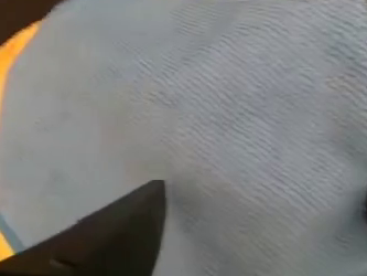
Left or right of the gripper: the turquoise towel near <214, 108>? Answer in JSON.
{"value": "left"}

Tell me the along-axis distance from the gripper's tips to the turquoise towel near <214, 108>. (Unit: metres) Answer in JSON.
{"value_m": 0.01}

